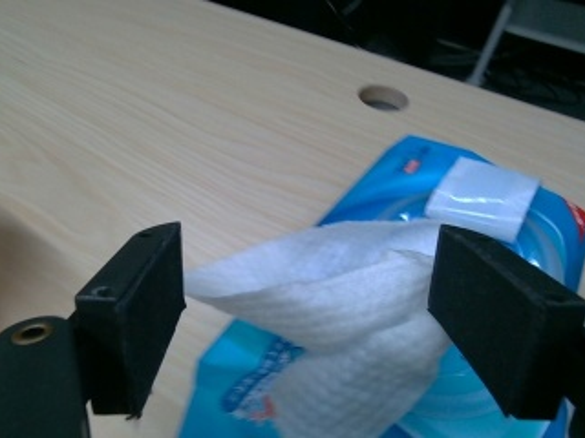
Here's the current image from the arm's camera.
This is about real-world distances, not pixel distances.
- What is the distance between the spot at pixel (x=271, y=398) and the spot at pixel (x=229, y=382), measured point to point?
- About 0.6 inches.
- How much distance separates the camera from the spot at pixel (x=229, y=382)?
- About 5.4 inches.
- what depth is the spot at pixel (x=351, y=358) at
- About 4.0 inches.
- Please give distance of the spot at pixel (x=101, y=115) from the spot at pixel (x=253, y=134).
- About 5.3 inches.
